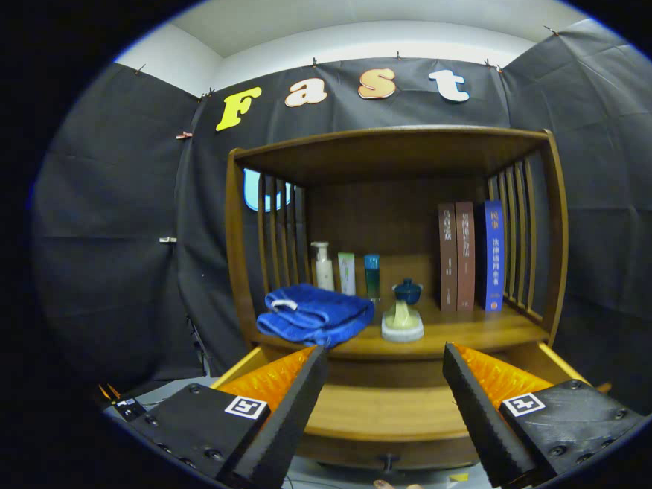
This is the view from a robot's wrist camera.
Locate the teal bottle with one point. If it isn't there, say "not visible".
<371, 275>
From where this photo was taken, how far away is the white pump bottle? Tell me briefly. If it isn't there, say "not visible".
The white pump bottle appears at a camera distance of 618 mm.
